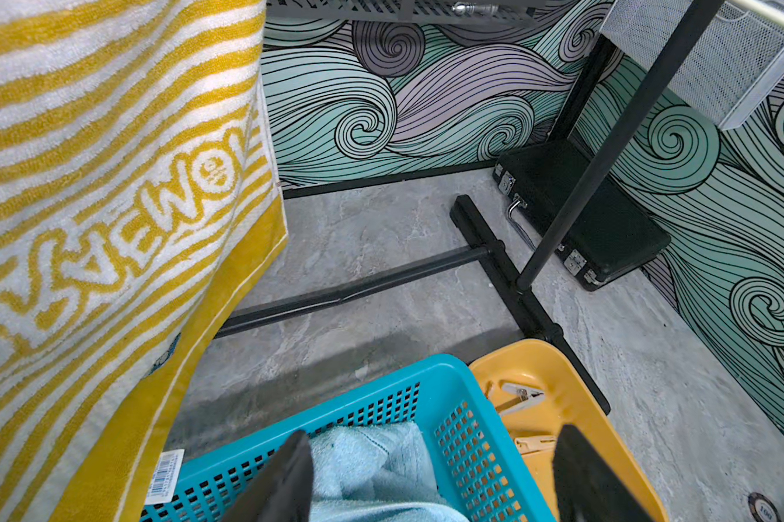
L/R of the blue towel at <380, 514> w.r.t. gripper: left
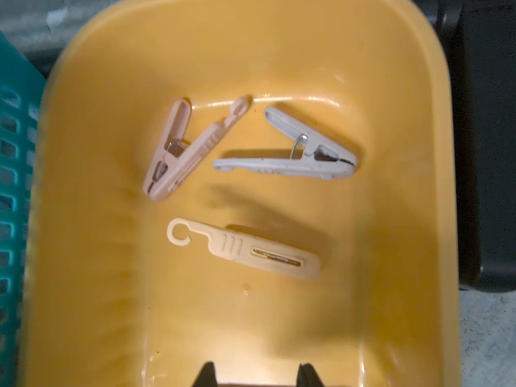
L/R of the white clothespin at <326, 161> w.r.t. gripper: right
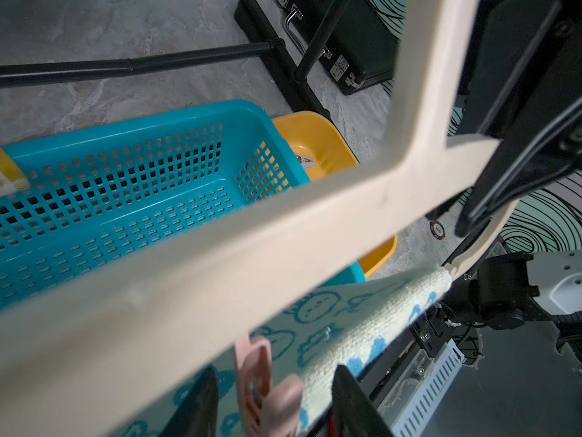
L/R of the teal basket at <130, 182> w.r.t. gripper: left
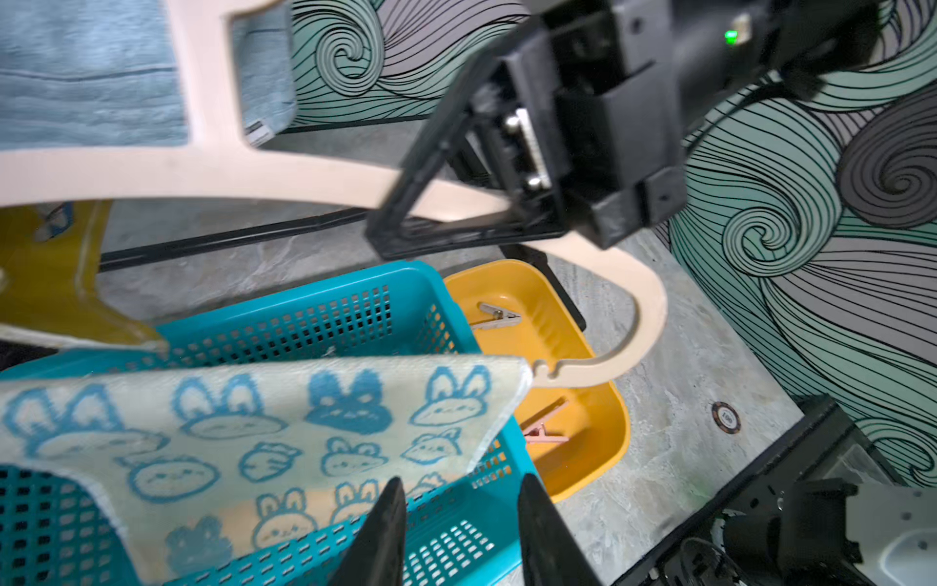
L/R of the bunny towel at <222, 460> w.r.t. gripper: left
